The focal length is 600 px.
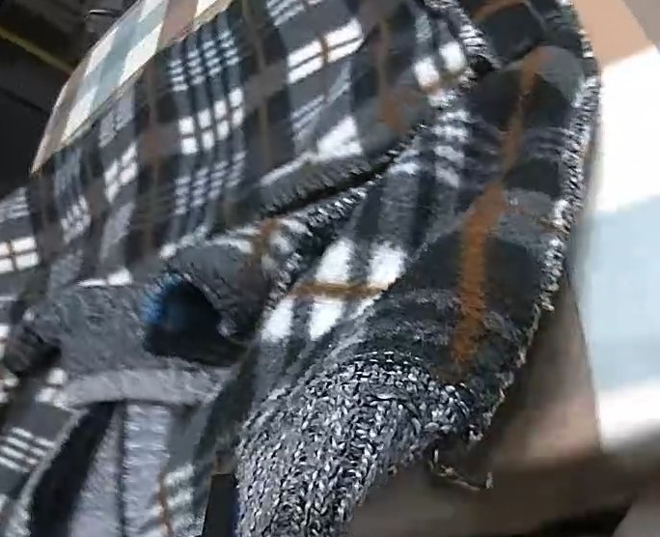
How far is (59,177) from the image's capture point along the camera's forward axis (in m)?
0.43

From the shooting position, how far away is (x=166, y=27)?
0.61 m

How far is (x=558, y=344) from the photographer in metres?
0.19

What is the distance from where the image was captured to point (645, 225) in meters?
0.19

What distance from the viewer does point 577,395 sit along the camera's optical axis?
17.8 cm

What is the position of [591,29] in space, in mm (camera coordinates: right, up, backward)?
(119, 109, -236)

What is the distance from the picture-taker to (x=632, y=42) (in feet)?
0.72

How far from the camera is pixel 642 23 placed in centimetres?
22.0

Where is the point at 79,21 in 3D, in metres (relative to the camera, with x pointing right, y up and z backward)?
(-0.847, 0.895, -1.847)

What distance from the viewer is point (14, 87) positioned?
6.020 ft

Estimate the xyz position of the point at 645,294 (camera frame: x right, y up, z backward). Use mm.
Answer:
(105, -6, -178)

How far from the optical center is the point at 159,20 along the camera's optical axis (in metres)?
0.64
